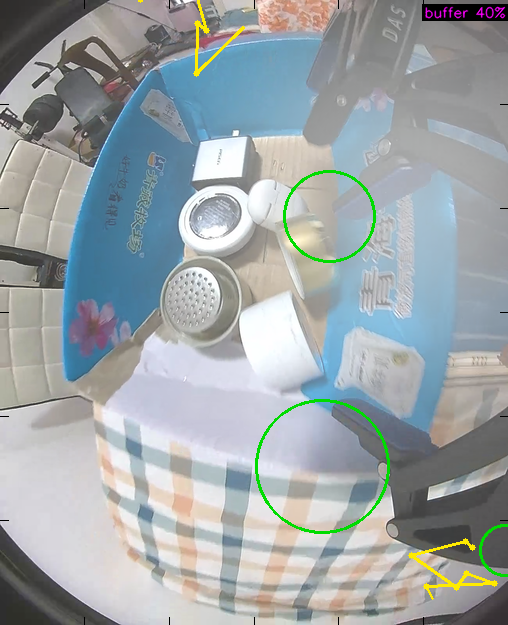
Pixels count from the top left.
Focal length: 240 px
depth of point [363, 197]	0.08 m.
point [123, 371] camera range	0.18 m.
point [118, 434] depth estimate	0.26 m.
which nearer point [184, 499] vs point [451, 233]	Point [451, 233].
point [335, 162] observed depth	0.22 m.
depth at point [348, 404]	0.10 m.
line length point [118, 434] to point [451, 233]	0.41 m.
